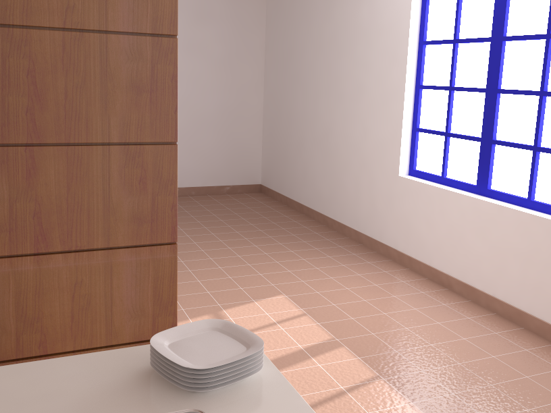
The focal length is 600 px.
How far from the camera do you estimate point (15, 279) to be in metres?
2.19

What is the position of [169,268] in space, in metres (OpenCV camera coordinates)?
(-0.42, 0.25, 2.41)

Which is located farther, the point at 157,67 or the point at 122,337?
the point at 122,337

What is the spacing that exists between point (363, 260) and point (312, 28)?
2588 mm

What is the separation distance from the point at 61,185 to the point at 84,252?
27 cm

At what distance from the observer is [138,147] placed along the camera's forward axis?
7.42 feet

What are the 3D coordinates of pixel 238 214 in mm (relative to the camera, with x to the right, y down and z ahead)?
(-392, 82, 6406)

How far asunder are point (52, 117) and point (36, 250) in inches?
19.1

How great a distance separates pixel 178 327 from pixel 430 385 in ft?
6.23

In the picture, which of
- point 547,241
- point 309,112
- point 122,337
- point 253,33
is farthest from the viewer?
point 253,33

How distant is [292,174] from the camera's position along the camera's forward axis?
6758 mm

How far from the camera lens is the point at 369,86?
5.16m

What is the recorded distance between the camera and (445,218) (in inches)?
170

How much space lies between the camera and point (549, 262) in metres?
3.48

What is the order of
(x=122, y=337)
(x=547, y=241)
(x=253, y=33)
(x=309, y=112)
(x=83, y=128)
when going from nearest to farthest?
(x=83, y=128) < (x=122, y=337) < (x=547, y=241) < (x=309, y=112) < (x=253, y=33)

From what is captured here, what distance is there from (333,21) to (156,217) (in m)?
3.94

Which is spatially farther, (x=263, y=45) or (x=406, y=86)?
(x=263, y=45)

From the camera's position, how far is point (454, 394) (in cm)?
288

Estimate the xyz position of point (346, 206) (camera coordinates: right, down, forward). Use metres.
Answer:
(0.67, 0.00, 5.66)

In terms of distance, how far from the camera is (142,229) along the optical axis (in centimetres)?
234

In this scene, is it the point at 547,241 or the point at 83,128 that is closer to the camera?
the point at 83,128

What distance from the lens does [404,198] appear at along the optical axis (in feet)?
15.7

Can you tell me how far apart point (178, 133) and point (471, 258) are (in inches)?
161
